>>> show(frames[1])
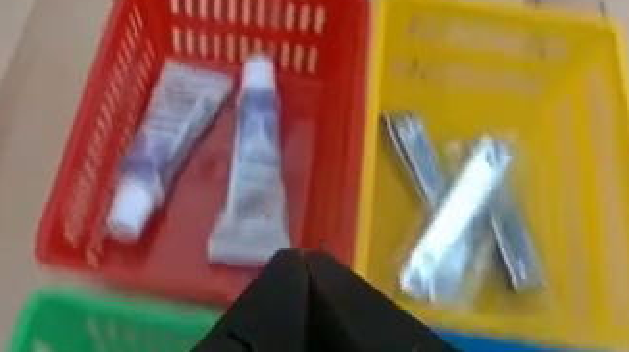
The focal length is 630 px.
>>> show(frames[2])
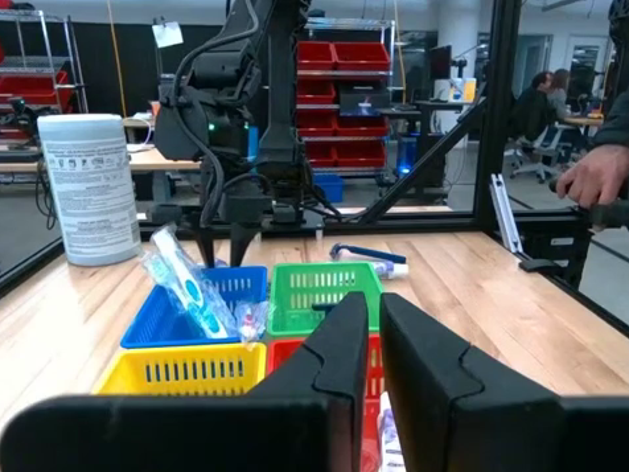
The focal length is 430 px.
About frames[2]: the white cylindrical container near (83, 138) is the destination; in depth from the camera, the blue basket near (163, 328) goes farther
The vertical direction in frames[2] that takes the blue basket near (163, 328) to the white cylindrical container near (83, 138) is up.
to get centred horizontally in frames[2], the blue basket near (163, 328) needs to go right.
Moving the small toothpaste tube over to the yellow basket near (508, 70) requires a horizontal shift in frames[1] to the right.
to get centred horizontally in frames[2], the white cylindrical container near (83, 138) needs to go right.
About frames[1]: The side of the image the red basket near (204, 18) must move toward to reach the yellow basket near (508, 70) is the right.
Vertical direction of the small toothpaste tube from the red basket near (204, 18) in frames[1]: down
